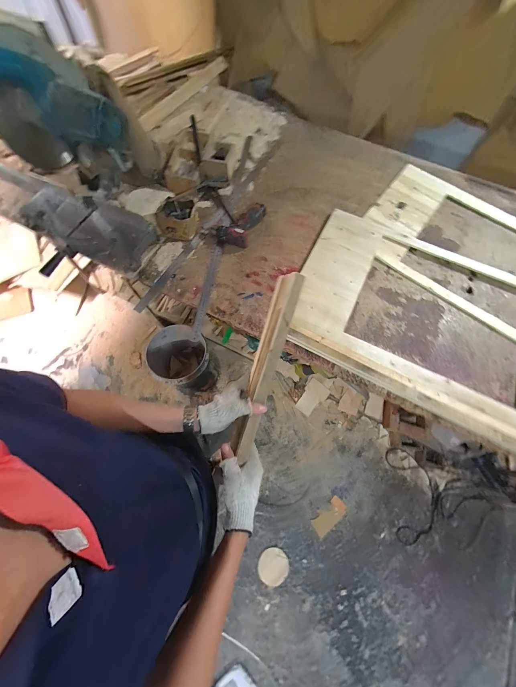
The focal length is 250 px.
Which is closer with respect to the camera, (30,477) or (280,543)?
(30,477)

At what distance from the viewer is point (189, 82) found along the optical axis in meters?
1.129

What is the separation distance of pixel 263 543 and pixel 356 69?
2313mm

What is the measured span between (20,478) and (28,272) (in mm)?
1920

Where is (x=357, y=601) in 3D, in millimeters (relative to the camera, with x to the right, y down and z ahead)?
(451, 1167, 1118)

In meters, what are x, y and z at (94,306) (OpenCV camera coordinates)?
(-1.057, -0.237, 1.595)

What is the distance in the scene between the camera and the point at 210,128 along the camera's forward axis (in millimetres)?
1065

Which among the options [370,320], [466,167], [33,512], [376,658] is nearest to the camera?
[33,512]

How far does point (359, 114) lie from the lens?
1.324m

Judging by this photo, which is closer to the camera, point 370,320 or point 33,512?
point 33,512

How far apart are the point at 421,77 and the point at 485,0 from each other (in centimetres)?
25.1

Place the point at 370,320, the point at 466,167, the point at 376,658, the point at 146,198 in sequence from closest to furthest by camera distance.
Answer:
the point at 370,320 < the point at 146,198 < the point at 376,658 < the point at 466,167

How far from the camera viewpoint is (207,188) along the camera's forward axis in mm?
960

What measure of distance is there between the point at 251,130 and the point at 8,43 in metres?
0.785

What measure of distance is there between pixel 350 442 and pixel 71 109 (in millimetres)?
1664

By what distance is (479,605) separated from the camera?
1118 mm

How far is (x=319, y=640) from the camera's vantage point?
1058 millimetres

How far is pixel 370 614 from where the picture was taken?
110.4 centimetres

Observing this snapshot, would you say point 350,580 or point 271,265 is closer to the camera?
point 271,265

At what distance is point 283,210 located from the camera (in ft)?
3.165

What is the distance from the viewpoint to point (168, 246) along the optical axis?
89.2 centimetres

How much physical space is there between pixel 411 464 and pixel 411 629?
0.678 metres

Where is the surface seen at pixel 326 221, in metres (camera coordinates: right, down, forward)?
(0.254, -0.456, 0.924)
